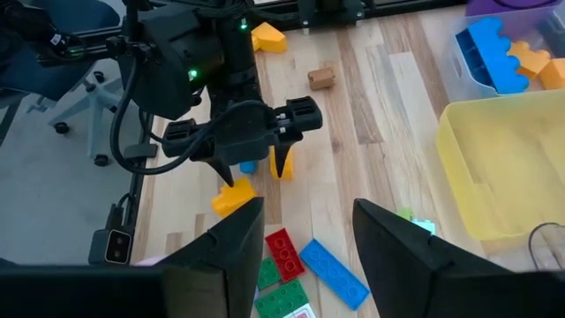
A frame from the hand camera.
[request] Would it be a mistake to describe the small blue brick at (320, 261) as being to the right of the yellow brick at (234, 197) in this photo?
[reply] no
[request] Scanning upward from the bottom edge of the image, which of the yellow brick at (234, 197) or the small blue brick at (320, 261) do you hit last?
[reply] the yellow brick
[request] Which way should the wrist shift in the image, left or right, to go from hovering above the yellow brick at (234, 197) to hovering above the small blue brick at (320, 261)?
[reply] right
